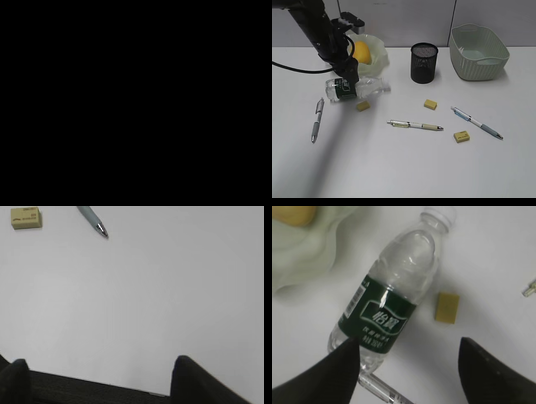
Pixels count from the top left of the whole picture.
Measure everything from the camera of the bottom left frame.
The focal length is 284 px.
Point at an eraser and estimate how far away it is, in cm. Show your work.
Position in the image: (27, 217)
Edge pixels: (10, 219), (41, 216)
Apparent size = sqrt((41 - 10)^2 + (219 - 216)^2) = 31 px
Real size ≈ 3.5 cm
Distance = focal length * real size / apparent size = 284 * 3.5 / 31 = 32.1 cm
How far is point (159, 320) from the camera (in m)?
0.309
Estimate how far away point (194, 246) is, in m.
0.329
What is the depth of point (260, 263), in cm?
32.3
